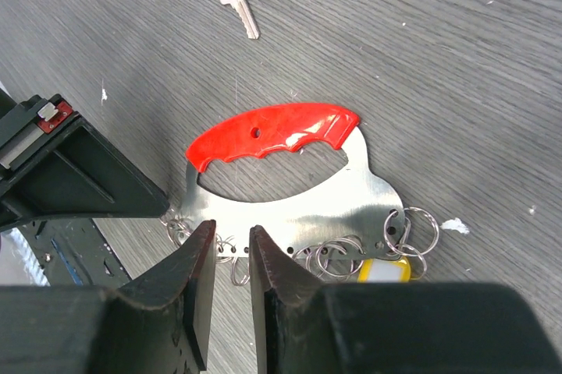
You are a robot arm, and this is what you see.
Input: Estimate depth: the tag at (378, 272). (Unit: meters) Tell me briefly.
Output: Somewhere near 0.164 m.
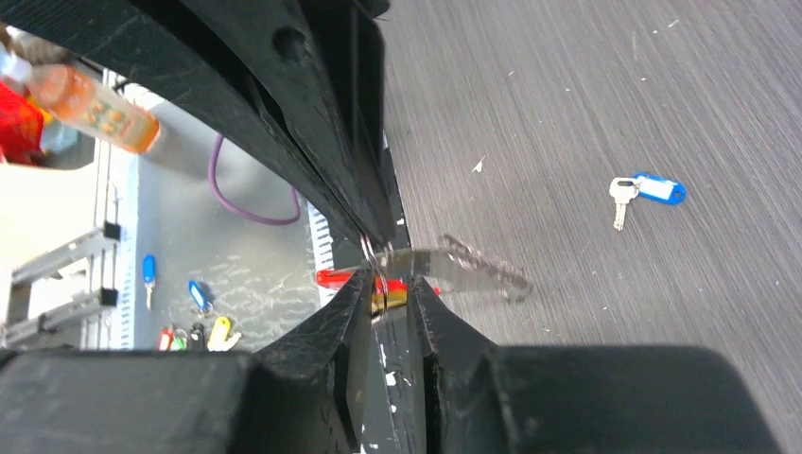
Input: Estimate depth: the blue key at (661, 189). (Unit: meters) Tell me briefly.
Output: Somewhere near 0.384 m.
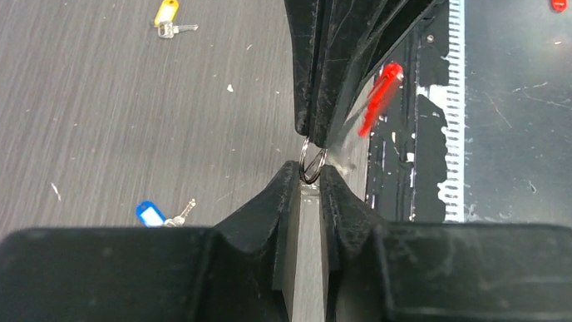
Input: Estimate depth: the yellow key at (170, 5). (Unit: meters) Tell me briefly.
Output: Somewhere near 0.498 m.
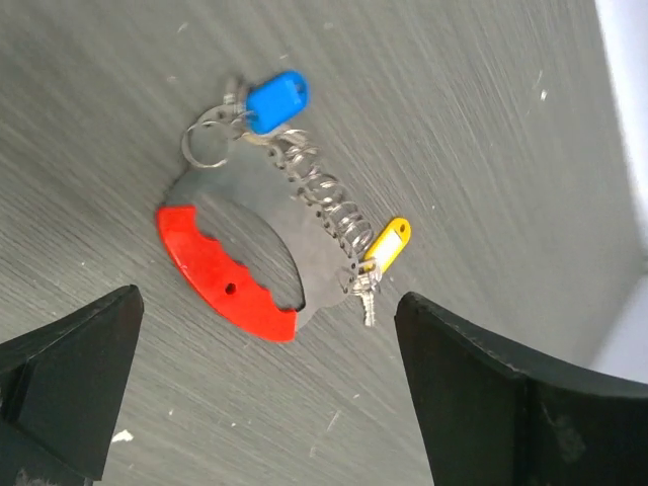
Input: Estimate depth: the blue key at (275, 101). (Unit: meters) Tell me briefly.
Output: Somewhere near 0.224 m.
